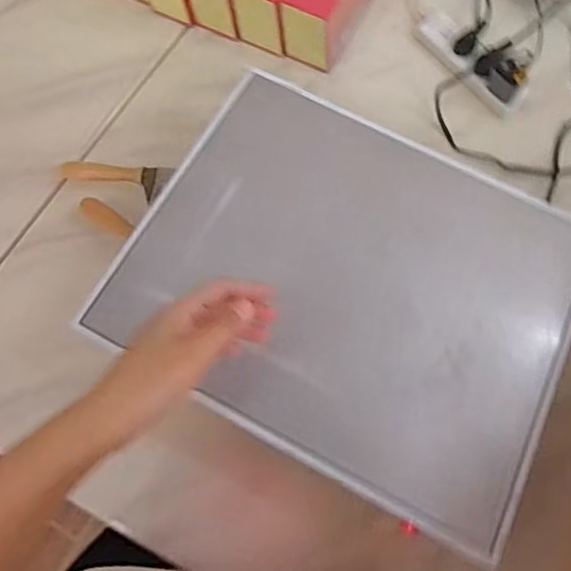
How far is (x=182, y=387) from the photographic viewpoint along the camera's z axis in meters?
0.425

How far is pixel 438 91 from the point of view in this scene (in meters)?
0.725

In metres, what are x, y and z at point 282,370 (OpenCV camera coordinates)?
(0.002, 0.068, 0.566)

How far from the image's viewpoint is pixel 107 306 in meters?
0.601

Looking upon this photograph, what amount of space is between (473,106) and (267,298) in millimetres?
430

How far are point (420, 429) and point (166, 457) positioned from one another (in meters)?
0.268

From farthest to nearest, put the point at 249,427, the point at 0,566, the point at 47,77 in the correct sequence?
the point at 47,77
the point at 249,427
the point at 0,566

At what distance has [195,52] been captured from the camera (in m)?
0.802

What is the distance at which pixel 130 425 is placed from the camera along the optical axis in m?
0.414

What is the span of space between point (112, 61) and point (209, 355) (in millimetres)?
555

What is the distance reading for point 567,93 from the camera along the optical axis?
2.440 feet

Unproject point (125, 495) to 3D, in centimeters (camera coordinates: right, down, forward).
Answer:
(-14.8, 19.1, 68.3)

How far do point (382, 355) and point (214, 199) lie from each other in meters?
0.223

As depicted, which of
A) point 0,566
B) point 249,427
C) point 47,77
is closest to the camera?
point 0,566

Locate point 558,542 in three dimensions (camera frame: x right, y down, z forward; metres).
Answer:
(0.228, 0.204, 0.530)

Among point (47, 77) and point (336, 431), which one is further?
point (47, 77)

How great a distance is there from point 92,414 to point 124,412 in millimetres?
18

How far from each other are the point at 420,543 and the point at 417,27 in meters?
0.615

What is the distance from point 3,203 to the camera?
78.6cm

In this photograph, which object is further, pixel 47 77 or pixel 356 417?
pixel 47 77

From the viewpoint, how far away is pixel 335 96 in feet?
2.548

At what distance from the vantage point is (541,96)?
74.9 centimetres
